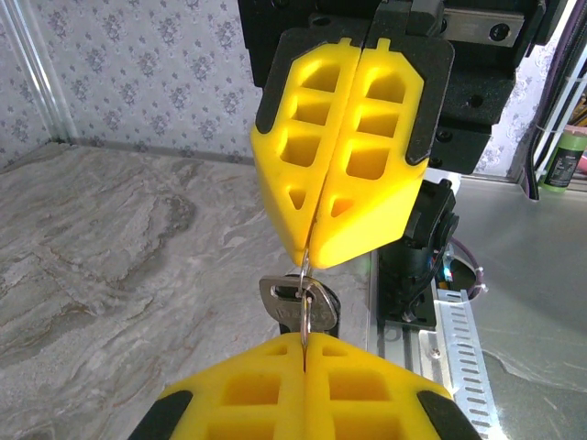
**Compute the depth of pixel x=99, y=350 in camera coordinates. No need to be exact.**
About 15 inches.

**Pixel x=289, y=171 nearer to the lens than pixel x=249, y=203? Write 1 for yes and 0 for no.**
1

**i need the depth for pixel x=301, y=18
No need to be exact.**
About 5 inches.

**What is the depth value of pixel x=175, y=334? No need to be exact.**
About 16 inches.

